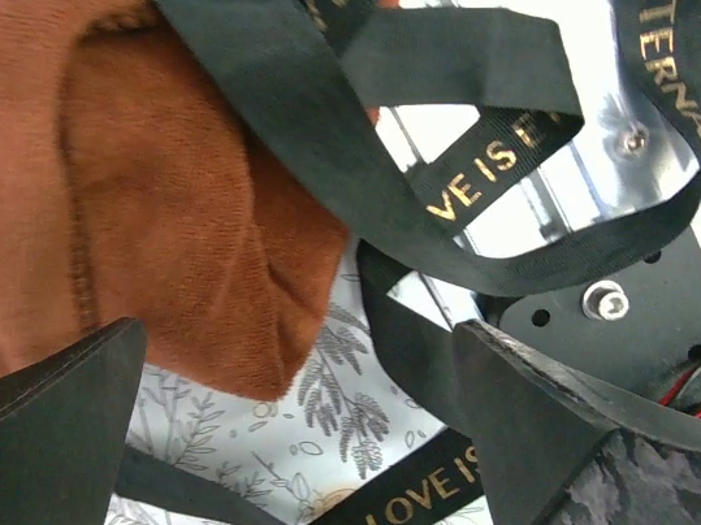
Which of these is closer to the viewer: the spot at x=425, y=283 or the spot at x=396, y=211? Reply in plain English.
The spot at x=396, y=211, it seems.
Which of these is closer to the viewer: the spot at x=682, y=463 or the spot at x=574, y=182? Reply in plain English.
The spot at x=682, y=463, it seems.
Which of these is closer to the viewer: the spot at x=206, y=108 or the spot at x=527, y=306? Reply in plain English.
The spot at x=206, y=108, it seems.
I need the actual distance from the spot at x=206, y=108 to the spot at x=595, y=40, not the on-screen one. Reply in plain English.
It comes to 12.0 cm.
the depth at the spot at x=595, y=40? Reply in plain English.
17.7 cm from the camera.
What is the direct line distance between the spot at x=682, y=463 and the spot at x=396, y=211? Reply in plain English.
I get 10.0 cm.
